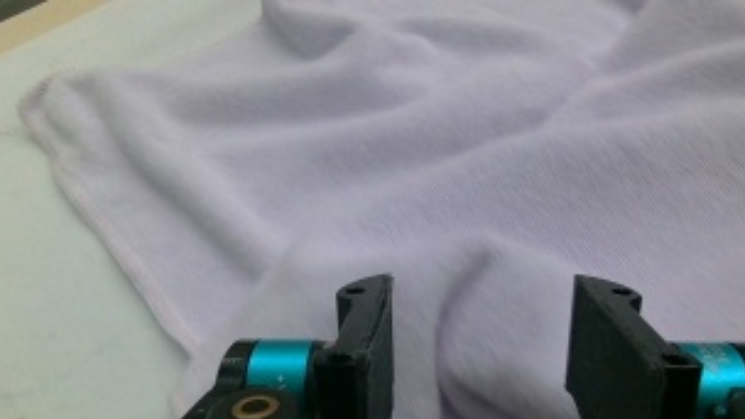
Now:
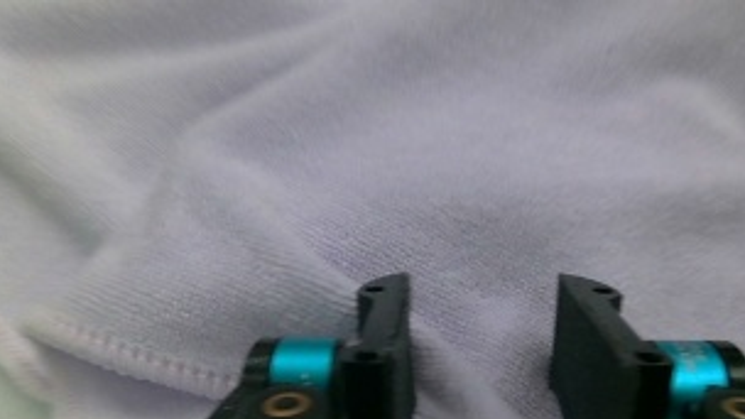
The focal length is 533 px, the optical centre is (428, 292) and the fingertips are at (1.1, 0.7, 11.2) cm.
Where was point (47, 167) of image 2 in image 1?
[210, 205]
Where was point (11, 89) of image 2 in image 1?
[185, 149]
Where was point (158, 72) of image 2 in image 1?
[286, 139]
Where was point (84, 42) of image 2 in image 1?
[236, 116]
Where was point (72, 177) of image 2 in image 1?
[227, 213]
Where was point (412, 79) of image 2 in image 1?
[470, 148]
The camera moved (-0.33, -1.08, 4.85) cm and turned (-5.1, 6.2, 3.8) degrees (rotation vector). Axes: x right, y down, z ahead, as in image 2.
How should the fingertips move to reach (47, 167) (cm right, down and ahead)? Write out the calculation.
Match in image 1: (210, 205)
Lens distortion: small
Corrected for the turn = (210, 205) rotated by (5.1, -6.2, -3.8) degrees = (127, 167)
Disparity in x = 127 - 47 = 80 px
Pixels from centre = 127 - 428 = -301 px
Depth = (focal length * move right - pixels from centre * move ahead) / disparity = (533 * (-0.33) - (-301) * 4.85) / 80 = (-175.89 - (-1459.85)) / 80 = 1283.96 / 80 = 16.0 cm
Right of the camera ~ -11.6 cm
Down from the camera ~ -3.8 cm
From the fingertips = (right, down, depth) - fingertips = (-11.6, -3.8, 16.0) - (1.1, 0.7, 11.2) = (-12.7, -4.5, 4.8) cm
If I closed now, would that point be between the fingertips? no
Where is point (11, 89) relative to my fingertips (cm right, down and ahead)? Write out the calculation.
Match in image 1: (185, 149)
Lens distortion: small
Corrected for the turn = (185, 149) rotated by (5.1, -6.2, -3.8) degrees = (91, 106)
Disparity in x = 91 - 11 = 80 px
Pixels from centre = 91 - 428 = -337 px
Depth = (focal length * move right - pixels from centre * move ahead) / disparity = (533 * (-0.33) - (-337) * 4.85) / 80 = (-175.89 - (-1634.45)) / 80 = 1458.56 / 80 = 18.2 cm
Right of the camera ~ -14.5 cm
Down from the camera ~ -7.0 cm
From the fingertips = (right, down, depth) - fingertips = (-14.5, -7.0, 18.2) - (1.1, 0.7, 11.2) = (-15.6, -7.7, 7.0) cm
If I closed now, would that point be between the fingertips? no
